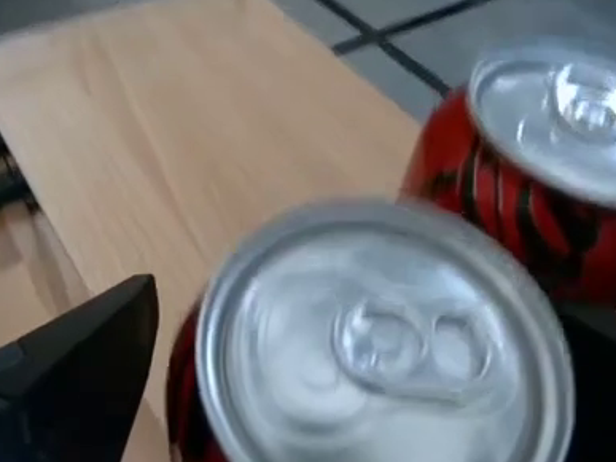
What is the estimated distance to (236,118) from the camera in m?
0.277

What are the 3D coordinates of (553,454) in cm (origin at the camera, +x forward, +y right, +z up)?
(7.3, 3.4, -3.1)

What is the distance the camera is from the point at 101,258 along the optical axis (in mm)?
216

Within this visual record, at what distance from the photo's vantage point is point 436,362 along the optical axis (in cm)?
7.9

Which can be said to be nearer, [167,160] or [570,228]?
[570,228]

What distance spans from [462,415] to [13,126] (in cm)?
26.6

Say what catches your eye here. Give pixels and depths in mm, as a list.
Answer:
- small light-wood shelf (126, 93): 282 mm

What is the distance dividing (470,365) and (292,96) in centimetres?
23.6

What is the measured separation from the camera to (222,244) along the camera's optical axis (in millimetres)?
226

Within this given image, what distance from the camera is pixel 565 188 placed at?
0.328 ft

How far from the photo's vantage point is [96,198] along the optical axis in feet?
0.772

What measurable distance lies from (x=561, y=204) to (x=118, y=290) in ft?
0.286

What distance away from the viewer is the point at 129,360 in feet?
0.289

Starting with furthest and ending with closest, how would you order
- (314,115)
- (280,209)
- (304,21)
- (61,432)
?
(304,21)
(314,115)
(280,209)
(61,432)

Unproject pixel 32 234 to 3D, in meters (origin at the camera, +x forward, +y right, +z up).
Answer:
(0.391, -0.216, -0.003)

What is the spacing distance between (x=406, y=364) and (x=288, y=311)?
0.063ft

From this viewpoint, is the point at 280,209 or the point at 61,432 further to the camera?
the point at 280,209

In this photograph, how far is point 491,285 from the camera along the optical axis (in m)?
0.085
